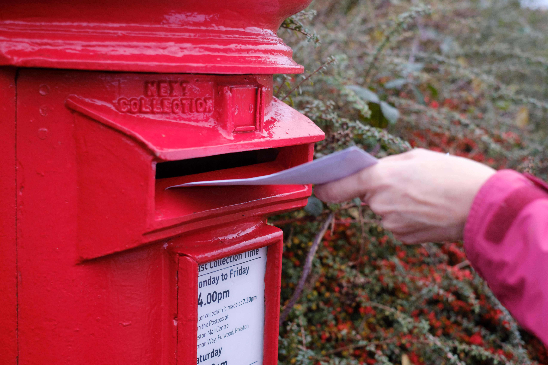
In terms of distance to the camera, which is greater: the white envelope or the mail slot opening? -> mail slot opening
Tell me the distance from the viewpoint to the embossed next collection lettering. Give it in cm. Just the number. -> 54.8
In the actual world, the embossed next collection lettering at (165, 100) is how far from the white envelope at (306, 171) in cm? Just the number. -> 13.1
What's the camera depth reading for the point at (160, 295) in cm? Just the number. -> 59.6
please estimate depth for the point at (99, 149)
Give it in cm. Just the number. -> 52.9
